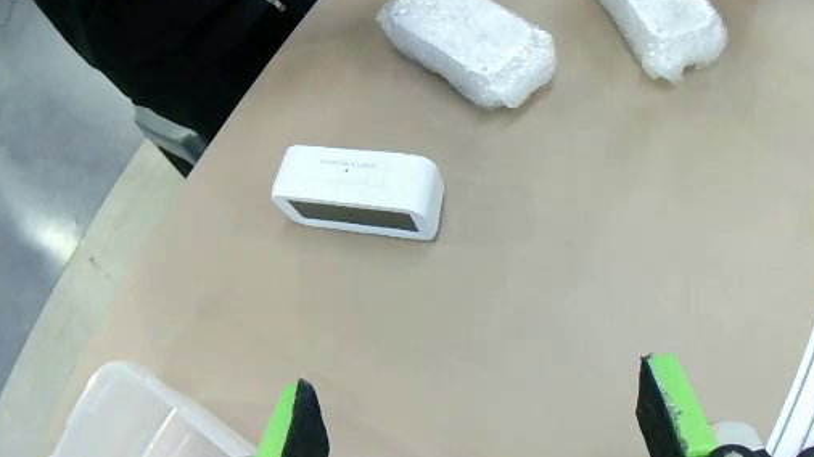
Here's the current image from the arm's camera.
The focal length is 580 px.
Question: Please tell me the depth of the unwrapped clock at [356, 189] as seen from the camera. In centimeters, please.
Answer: 45.0 cm or so.

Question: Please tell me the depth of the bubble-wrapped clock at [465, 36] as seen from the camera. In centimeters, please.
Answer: 50.9 cm or so.

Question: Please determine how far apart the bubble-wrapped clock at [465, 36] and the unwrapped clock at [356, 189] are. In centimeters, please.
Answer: The distance is about 17.6 cm.

